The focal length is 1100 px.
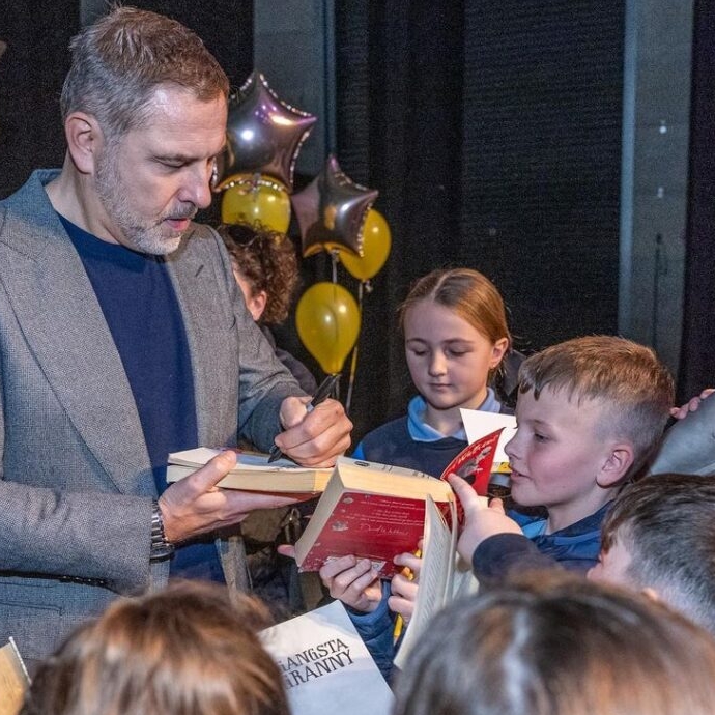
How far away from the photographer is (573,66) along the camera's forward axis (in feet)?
19.0

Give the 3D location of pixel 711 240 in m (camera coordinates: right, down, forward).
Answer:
(1.56, -0.51, 4.89)

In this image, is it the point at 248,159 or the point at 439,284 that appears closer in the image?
the point at 439,284

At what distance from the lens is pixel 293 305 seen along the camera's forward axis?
226 inches

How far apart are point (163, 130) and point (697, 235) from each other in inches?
141

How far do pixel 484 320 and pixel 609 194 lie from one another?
10.1 feet

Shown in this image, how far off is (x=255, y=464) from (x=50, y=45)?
9.29ft

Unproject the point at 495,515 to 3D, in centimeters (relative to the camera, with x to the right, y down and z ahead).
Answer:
(19, 22, 150)

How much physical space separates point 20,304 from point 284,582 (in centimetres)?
201

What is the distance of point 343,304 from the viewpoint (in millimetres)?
5061

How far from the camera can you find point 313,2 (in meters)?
6.12

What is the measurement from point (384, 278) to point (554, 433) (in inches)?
144

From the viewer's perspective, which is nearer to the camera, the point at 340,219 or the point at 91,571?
the point at 91,571

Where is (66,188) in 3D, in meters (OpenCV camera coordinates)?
(-0.50, -0.29, 1.93)

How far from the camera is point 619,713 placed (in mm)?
730

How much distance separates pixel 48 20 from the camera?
4.04m

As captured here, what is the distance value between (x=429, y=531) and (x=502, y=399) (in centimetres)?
197

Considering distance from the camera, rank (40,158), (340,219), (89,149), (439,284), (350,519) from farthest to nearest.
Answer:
(340,219)
(40,158)
(439,284)
(89,149)
(350,519)

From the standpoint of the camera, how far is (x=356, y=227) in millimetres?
4905

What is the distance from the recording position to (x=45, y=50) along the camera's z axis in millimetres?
4038

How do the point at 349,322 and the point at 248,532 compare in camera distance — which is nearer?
the point at 248,532

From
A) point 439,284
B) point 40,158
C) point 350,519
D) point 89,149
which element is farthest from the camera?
point 40,158

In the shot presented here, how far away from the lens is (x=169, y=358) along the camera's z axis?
6.41 ft
